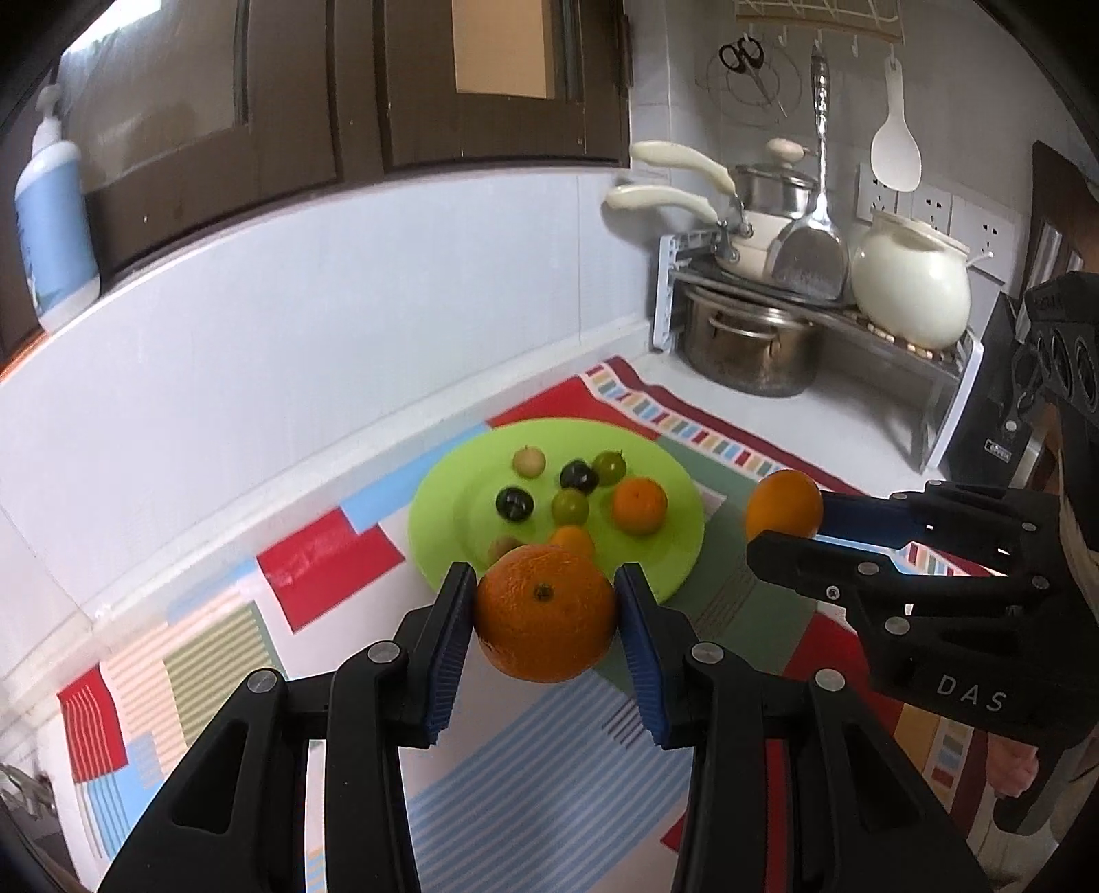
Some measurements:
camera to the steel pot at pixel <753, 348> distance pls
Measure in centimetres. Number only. 42.3
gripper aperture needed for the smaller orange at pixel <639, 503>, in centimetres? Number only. 3.9
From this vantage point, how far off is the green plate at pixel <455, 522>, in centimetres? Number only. 31.0
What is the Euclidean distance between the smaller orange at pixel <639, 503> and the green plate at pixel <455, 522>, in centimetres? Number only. 13.5
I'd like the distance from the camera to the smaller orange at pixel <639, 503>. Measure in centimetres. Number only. 28.4
